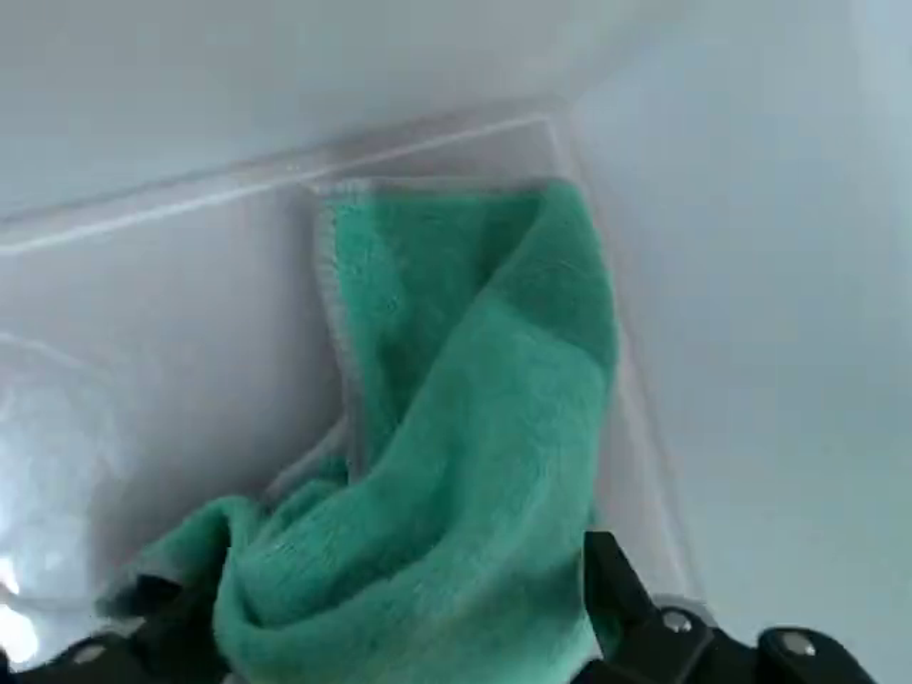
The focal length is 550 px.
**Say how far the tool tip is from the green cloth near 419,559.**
Looks like 38 millimeters.

